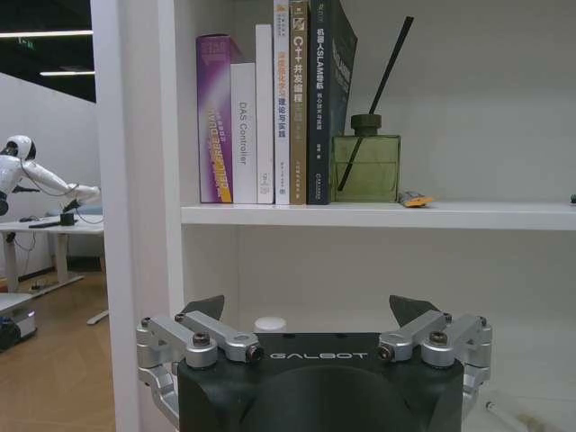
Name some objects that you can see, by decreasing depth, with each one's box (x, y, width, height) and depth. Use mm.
- white desk: [0, 215, 107, 109], 2779 mm
- green glass diffuser bottle: [331, 114, 69, 88], 467 mm
- black diffuser stick: [338, 16, 76, 175], 467 mm
- white book: [230, 63, 27, 140], 424 mm
- purple box: [196, 34, 44, 168], 422 mm
- white book: [274, 0, 16, 204], 419 mm
- black book: [308, 0, 49, 204], 416 mm
- white book: [256, 24, 18, 179], 411 mm
- brown book: [290, 0, 19, 204], 400 mm

